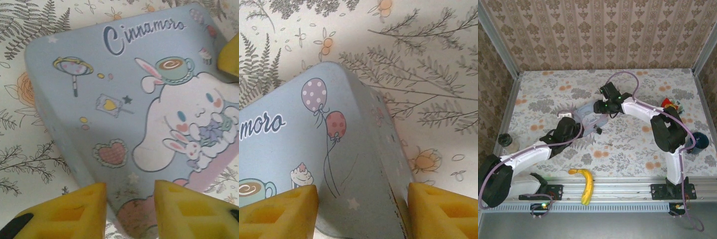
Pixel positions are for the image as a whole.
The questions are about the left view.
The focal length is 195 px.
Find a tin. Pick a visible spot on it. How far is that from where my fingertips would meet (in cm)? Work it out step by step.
Where the fingertips would meet: pixel (131, 190), depth ≈ 9.4 cm
Tin: pixel (131, 114), depth ≈ 11.7 cm
Ahead = object depth - fingertip depth = 11.7 - 9.4 = 2.3 cm
Right of the fingertips ≈ 0.0 cm
Down from the fingertips ≈ -3.7 cm
Straight-line distance = √(ahead² + right² + down²) = √(2.3² + 0.0² + (-3.7)²) = 4.4 cm
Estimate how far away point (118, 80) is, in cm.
12.1
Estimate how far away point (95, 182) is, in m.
0.096
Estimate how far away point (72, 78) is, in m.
0.109
